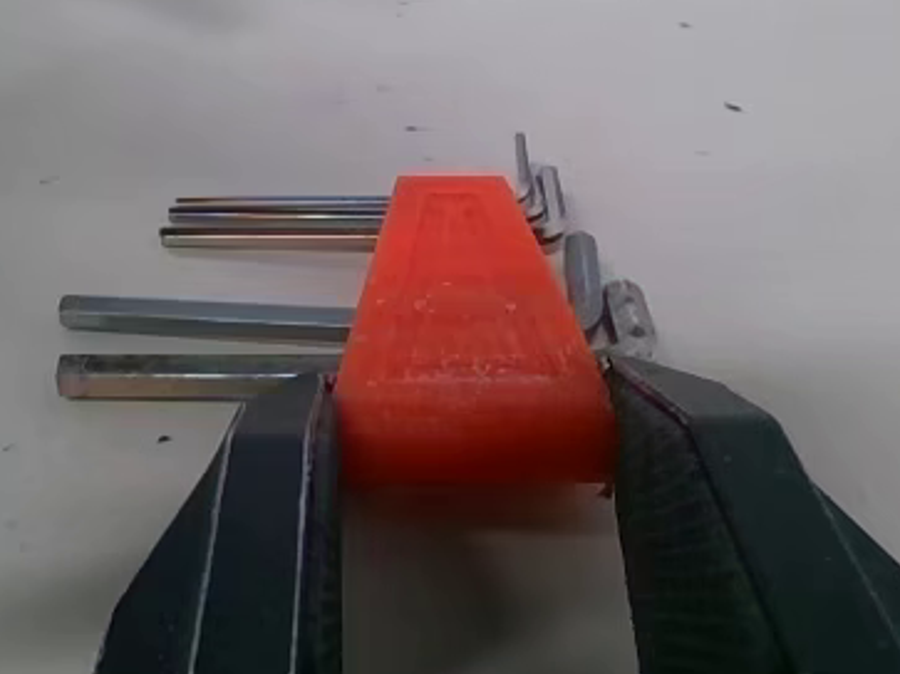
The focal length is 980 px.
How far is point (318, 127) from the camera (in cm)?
14.8
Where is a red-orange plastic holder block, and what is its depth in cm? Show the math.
Pixel: (472, 377)
Edge pixels: (350, 330), (578, 330)
Apparent span = 578 - 350 = 228 px
Real span ≈ 2.3 cm
Distance = focal length * real span / apparent span = 980 * 2.3 / 228 = 9.9 cm
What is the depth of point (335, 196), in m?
0.134
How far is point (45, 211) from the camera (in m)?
0.135
